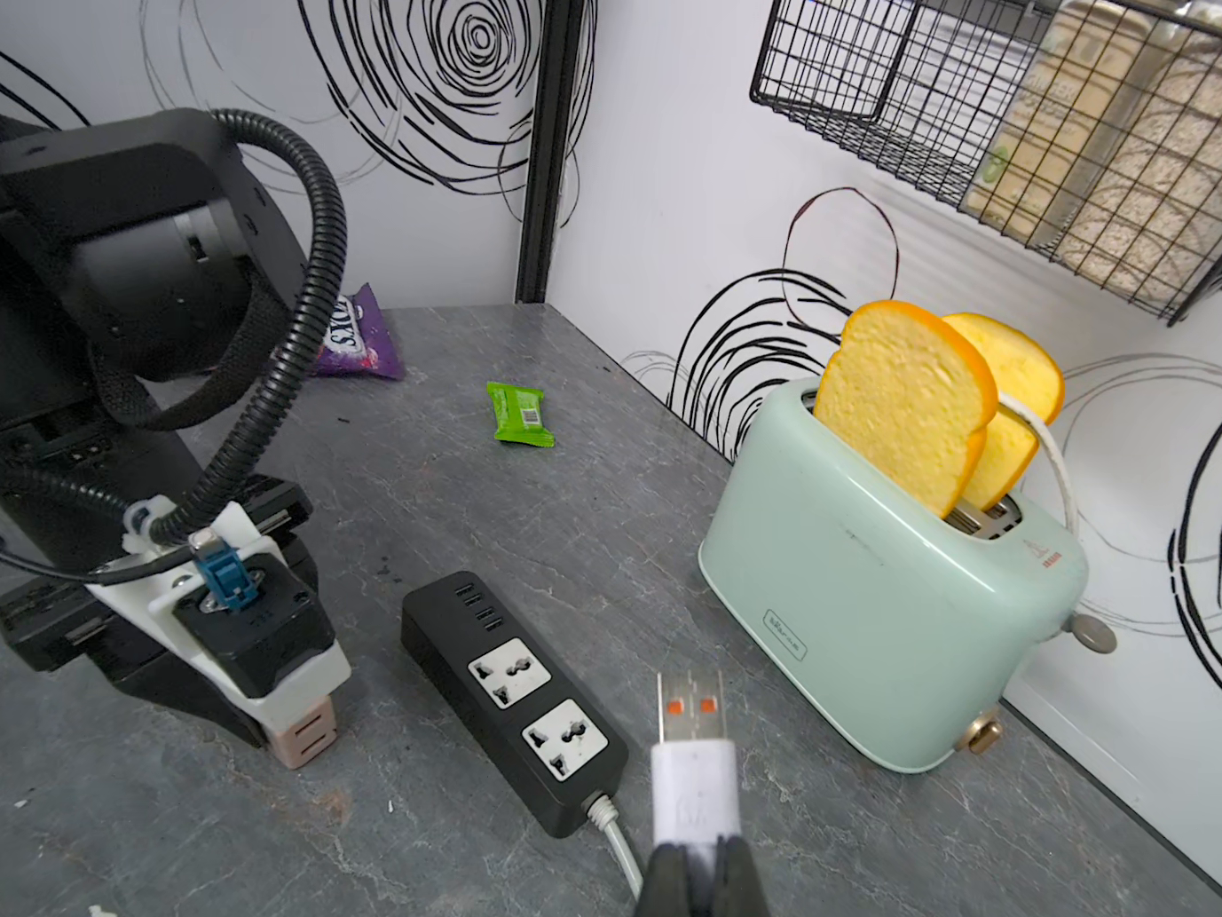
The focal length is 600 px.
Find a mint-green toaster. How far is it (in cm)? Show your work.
Pixel: (895, 608)
Edges: (720, 503), (1018, 666)
Apparent size = sqrt((1018 - 720)^2 + (666 - 503)^2) = 340 px
Real size: about 21.2 cm
Distance = focal length * real size / apparent size = 600 * 21.2 / 340 = 37.4 cm
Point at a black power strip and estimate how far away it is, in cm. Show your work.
Pixel: (529, 712)
Edges: (427, 585), (596, 797)
Apparent size = sqrt((596 - 427)^2 + (797 - 585)^2) = 271 px
Real size: about 15.8 cm
Distance = focal length * real size / apparent size = 600 * 15.8 / 271 = 35.0 cm
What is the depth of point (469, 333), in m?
0.664
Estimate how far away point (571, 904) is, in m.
0.292
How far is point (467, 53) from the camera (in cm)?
63.0
